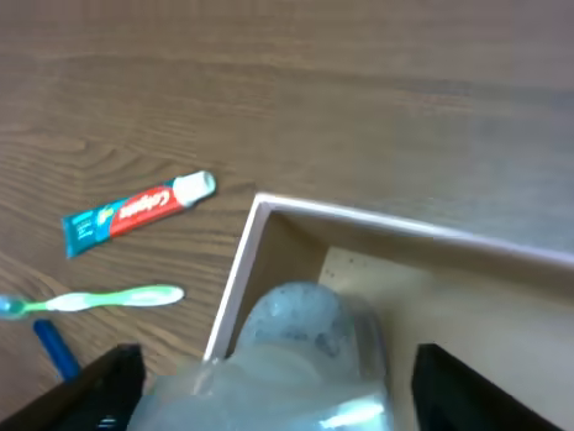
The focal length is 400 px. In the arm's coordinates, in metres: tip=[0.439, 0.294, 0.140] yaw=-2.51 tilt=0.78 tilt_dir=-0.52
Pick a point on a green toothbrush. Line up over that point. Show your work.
Green toothbrush: pixel (5, 306)
Going straight down, the gripper lands at: (364, 347)
Gap right in the image ≈ -0.286 m
Gap up in the image ≈ 0.024 m
Image right, in the arm's axes = (cos(yaw), sin(yaw)) = (cos(-2.51), sin(-2.51)) = (-0.807, -0.590)
Image up, in the arm's axes = (-sin(yaw), cos(yaw)) = (0.590, -0.807)
Move = gap right · image right + gap up · image up = -0.286 · (-0.807, -0.590) + 0.024 · (0.590, -0.807) = (0.245, 0.149) m
Goal = tip + move = (0.439, 0.294) + (0.245, 0.149) = (0.684, 0.443) m
Length of the move = √(0.245² + 0.149²) = 0.287 m
Already lined up (within 0.02 m)? 0.287 ≥ 0.02, so no
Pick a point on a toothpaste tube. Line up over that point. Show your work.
Toothpaste tube: pixel (98, 224)
Going straight down, the gripper lands at: (364, 347)
Gap right in the image ≈ -0.203 m
Gap up in the image ≈ 0.088 m
Image right, in the arm's axes = (cos(yaw), sin(yaw)) = (cos(-2.51), sin(-2.51)) = (-0.807, -0.590)
Image up, in the arm's axes = (-sin(yaw), cos(yaw)) = (0.590, -0.807)
Move = gap right · image right + gap up · image up = -0.203 · (-0.807, -0.590) + 0.088 · (0.590, -0.807) = (0.216, 0.049) m
Goal = tip + move = (0.439, 0.294) + (0.216, 0.049) = (0.655, 0.343) m
Length of the move = √(0.216² + 0.049²) = 0.221 m
Already lined up (within 0.02 m)? 0.221 ≥ 0.02, so no
